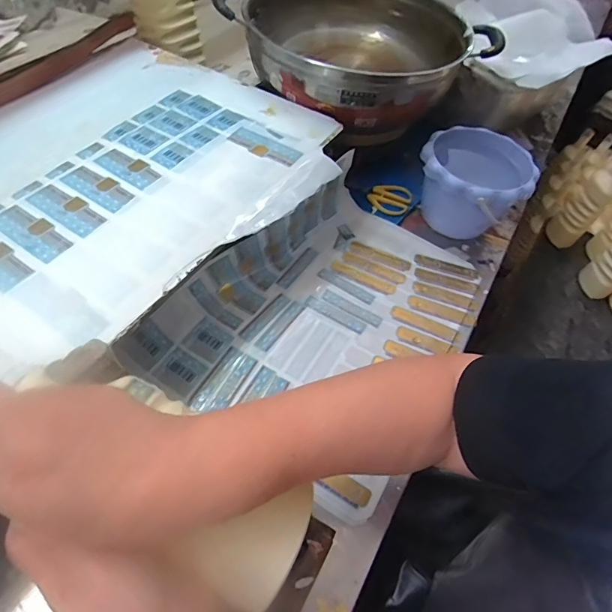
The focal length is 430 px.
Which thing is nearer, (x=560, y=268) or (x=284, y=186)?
(x=284, y=186)

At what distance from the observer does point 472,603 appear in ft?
0.870

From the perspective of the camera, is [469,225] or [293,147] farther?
[469,225]

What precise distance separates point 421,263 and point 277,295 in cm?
22.0

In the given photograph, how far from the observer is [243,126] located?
546 mm

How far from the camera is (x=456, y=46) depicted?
0.630 metres

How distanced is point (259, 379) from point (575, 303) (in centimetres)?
79.8

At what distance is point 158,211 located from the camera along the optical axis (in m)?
0.445

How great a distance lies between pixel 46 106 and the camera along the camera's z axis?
1.798 feet

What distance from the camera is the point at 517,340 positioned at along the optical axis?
34.27 inches

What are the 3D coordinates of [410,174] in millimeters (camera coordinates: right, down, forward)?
(182, -229, 740)

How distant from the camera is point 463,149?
0.675 metres

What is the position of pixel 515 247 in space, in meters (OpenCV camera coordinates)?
(0.638, -0.177, 1.293)

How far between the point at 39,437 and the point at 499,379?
0.964 ft

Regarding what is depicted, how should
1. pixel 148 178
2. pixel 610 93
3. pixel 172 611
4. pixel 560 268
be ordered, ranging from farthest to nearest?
pixel 610 93
pixel 560 268
pixel 148 178
pixel 172 611

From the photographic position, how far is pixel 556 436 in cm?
28.1

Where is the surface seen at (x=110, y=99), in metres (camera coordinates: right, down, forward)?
(-0.262, -0.277, 0.571)

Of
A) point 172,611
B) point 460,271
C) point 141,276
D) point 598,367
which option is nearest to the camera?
point 172,611

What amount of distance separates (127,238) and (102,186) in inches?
3.58

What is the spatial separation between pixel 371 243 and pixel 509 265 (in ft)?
2.854

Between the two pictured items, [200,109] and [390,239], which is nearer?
[200,109]

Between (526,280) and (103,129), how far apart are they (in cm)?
89.9

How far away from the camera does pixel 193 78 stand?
60.7 cm
